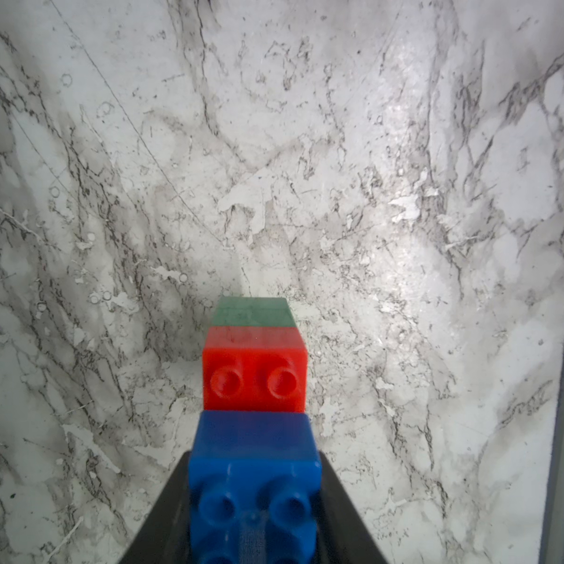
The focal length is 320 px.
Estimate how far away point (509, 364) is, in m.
0.197
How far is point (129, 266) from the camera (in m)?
0.177
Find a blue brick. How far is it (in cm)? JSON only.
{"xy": [254, 466], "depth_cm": 7.0}
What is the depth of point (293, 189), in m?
0.171
